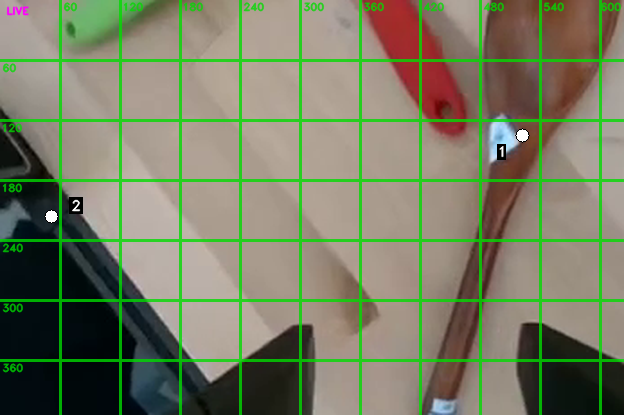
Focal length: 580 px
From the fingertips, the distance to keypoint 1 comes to 12.5 cm.
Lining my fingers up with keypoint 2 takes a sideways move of 16.1 cm left.
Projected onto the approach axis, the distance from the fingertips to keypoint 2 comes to 17.3 cm.
